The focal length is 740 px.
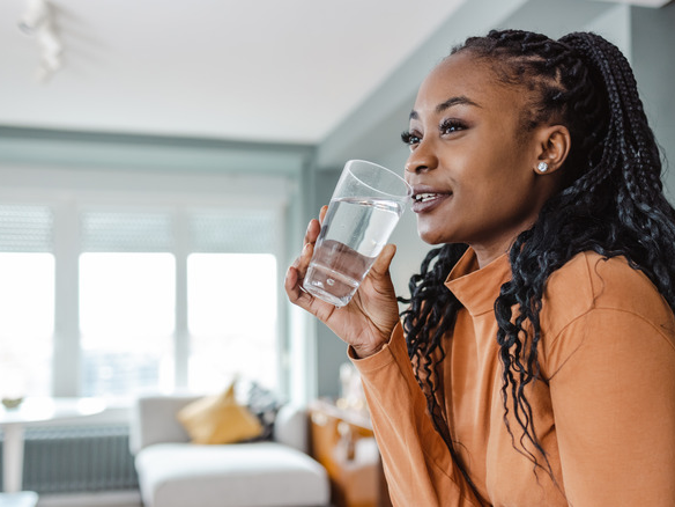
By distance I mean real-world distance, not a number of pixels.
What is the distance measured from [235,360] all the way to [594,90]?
519 centimetres

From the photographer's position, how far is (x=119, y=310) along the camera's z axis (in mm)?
5667

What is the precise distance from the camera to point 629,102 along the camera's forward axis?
98cm

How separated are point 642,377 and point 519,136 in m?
0.37

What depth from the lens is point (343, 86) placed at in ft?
13.4

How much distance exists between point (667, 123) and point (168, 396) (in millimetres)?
3957

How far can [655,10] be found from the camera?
2.23m

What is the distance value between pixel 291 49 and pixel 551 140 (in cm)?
270

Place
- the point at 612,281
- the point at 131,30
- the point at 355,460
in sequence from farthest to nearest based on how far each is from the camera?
the point at 355,460
the point at 131,30
the point at 612,281

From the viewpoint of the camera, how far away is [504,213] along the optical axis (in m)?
0.99

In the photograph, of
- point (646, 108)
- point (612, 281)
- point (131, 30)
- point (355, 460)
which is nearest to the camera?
point (612, 281)

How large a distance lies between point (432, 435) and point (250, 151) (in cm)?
438

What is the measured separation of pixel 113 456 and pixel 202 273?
4.91 ft

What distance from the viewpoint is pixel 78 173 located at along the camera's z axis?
5.59 m

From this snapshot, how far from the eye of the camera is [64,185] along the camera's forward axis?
555cm

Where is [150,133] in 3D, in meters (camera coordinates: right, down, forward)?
(-1.25, -0.80, 5.04)

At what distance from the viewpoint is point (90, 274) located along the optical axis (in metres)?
5.63

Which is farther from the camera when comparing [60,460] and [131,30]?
[60,460]

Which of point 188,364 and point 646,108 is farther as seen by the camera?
point 188,364

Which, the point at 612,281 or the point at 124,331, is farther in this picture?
the point at 124,331

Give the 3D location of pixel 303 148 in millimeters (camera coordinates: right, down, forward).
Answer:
(-246, -759, 5395)

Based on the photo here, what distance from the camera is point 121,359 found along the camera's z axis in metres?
5.68

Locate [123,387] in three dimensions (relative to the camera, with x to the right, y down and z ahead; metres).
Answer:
(-1.61, 1.00, 5.65)
